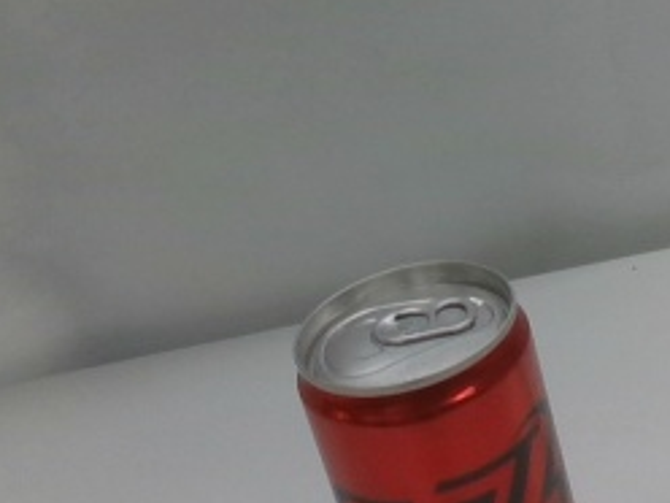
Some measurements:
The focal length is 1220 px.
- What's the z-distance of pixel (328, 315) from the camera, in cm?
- Somewhere near 29.4cm.
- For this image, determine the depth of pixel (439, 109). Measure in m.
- It's about 0.591m away.
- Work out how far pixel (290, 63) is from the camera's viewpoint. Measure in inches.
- I'd estimate 22.9in.
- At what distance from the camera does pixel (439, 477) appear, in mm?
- 263mm, roughly.
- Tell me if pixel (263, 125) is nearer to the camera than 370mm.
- No.
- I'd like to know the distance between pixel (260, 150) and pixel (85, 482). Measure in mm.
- They're about 176mm apart.
